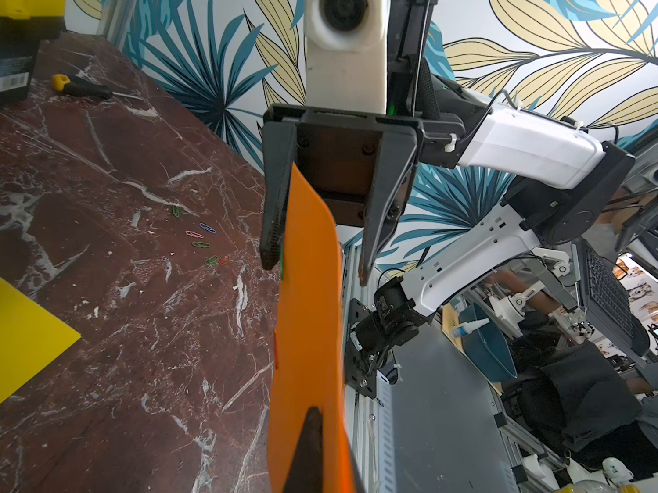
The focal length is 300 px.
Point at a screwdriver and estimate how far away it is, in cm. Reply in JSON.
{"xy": [72, 85], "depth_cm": 45.9}
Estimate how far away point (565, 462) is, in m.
0.798
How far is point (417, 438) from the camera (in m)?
0.524
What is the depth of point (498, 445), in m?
0.689
